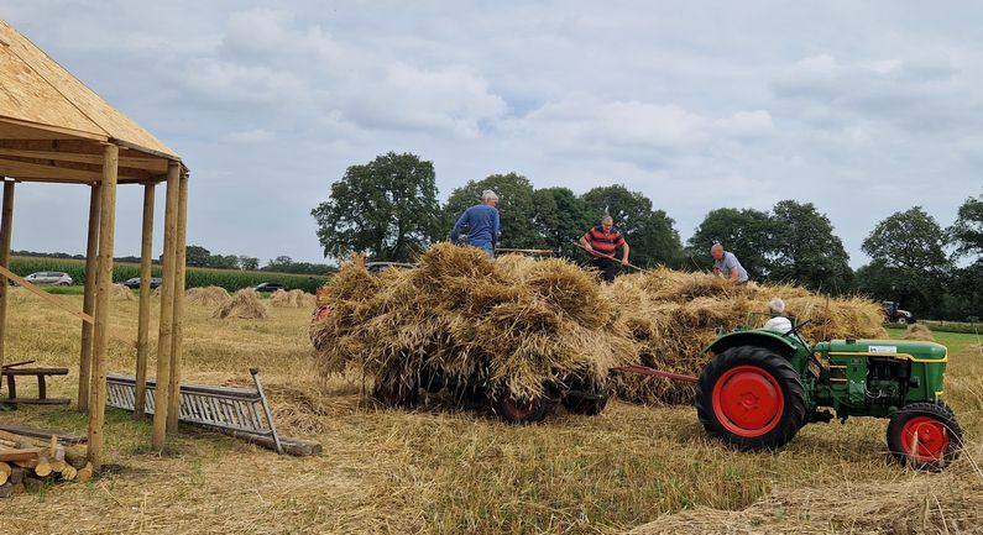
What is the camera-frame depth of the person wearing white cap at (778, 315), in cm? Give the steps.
Edge pixels: (778, 297), (778, 332)
Actual size across the view ≈ 32.0 cm
Apparent size = 332 - 297 = 35 px
Focal length ≈ 820 px
Depth = focal length × actual size / apparent size = 820 × 32.0 / 35 = 749.7 cm
